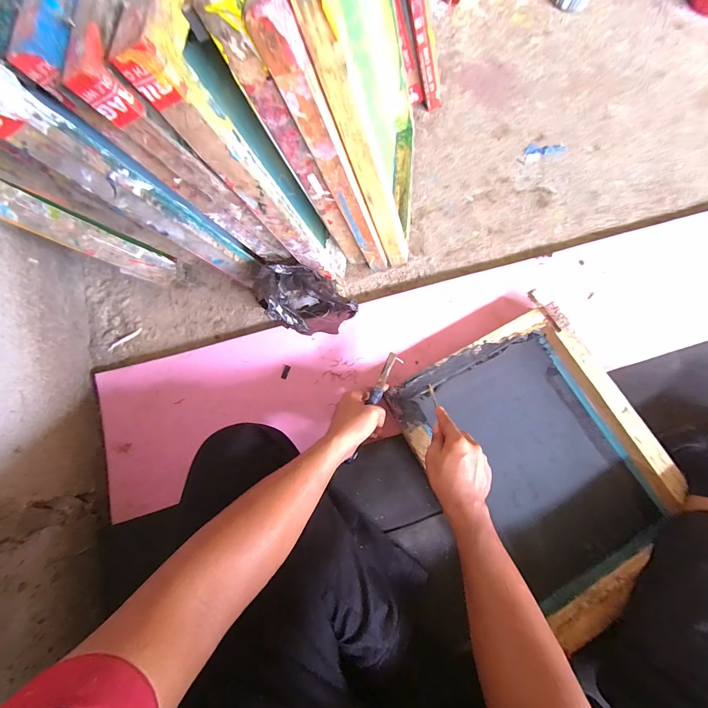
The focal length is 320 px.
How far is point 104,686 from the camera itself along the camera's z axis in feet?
0.717

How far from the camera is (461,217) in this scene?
750 millimetres

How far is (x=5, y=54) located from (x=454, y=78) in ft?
2.964

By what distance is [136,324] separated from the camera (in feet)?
2.148

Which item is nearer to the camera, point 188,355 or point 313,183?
point 313,183

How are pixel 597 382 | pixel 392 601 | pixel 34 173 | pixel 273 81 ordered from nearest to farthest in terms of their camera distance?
pixel 273 81 → pixel 34 173 → pixel 392 601 → pixel 597 382

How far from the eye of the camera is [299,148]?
434mm

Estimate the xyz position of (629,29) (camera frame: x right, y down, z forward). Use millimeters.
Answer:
(734, -863, 865)

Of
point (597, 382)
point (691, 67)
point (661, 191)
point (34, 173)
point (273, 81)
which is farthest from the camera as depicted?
point (691, 67)

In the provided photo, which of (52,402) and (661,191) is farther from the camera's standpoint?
(661,191)

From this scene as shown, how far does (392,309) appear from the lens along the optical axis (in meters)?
0.663

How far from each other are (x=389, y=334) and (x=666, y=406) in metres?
0.508

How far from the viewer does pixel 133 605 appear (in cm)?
28.2

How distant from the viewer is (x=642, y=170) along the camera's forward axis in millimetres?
746

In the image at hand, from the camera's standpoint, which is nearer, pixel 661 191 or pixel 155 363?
pixel 155 363

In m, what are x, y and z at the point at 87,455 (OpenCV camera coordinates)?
(-0.449, 0.172, 0.548)

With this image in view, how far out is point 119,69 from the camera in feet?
0.924

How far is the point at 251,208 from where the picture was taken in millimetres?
452

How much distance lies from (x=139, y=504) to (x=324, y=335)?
1.426ft

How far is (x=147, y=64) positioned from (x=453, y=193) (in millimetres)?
650

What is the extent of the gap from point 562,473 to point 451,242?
1.633 feet

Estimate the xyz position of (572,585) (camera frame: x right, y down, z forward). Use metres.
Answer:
(0.346, 0.366, 0.514)

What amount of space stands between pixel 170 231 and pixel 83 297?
0.332m
